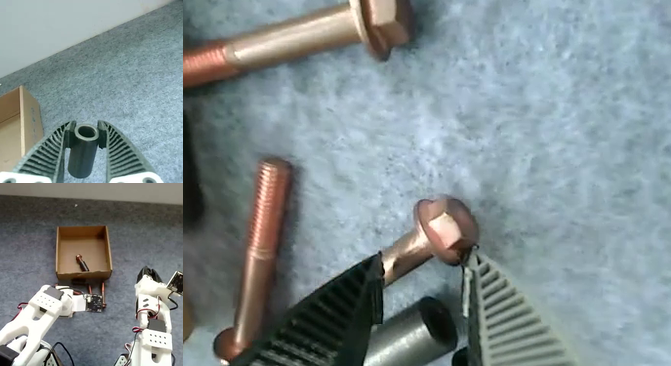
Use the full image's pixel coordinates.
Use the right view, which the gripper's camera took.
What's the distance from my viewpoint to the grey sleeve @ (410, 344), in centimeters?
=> 13.2 centimeters
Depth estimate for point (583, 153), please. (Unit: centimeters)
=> 12.0 centimeters
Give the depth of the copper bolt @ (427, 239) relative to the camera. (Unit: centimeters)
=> 12.0 centimeters
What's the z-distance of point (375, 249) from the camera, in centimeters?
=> 13.7 centimeters
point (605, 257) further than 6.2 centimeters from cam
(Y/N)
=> Y
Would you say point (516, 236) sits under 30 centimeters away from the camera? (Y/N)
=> Y
